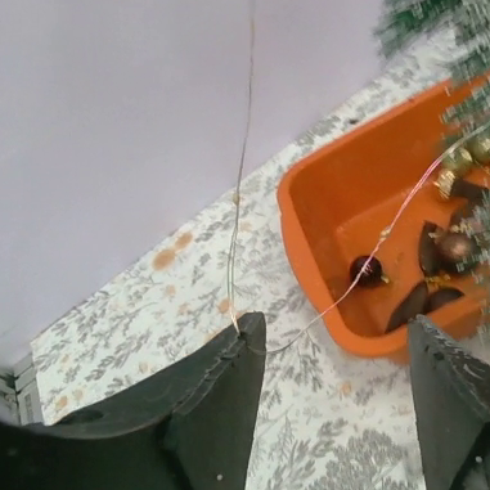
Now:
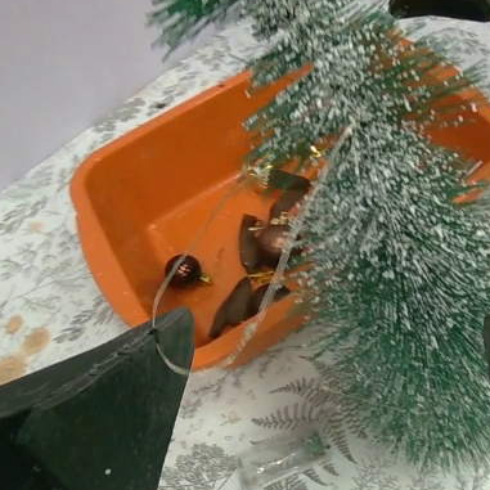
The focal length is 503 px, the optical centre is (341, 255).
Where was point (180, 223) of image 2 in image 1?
[365, 227]
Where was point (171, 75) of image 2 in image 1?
[364, 93]
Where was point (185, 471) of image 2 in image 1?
[356, 452]
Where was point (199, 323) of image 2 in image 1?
[377, 319]
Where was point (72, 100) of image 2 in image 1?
[281, 119]
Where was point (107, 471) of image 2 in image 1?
on the gripper
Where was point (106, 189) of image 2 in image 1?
[305, 194]
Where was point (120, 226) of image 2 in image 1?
[314, 227]
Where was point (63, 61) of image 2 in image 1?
[277, 85]
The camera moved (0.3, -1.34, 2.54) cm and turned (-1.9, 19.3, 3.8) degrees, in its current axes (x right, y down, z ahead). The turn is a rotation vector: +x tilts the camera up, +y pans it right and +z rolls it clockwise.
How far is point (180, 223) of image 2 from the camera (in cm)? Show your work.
Match in image 1: (365, 227)
Lens distortion: small
With the camera's turn undone = (365, 227) rotated by (1.9, -19.3, -3.8) degrees = (189, 213)
Disparity in y = 213 - 223 = -10 px
Pixels from centre = 213 - 255 = -42 px
Depth = (focal length * move down - pixels from centre * move ahead) / disparity = (503 * (-1.34) - (-42) * 2.54) / (-10) = (-674.02 - (-106.68)) / (-10) = -567.34 / (-10) = 56.7 cm
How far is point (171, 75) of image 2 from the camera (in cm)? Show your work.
Match in image 1: (364, 93)
Lens distortion: small
With the camera's turn undone = (364, 93) rotated by (1.9, -19.3, -3.8) degrees = (177, 71)
Disparity in x = 177 - 171 = 6 px, too small to triangulate
Depth by eye ~ 73.7 cm
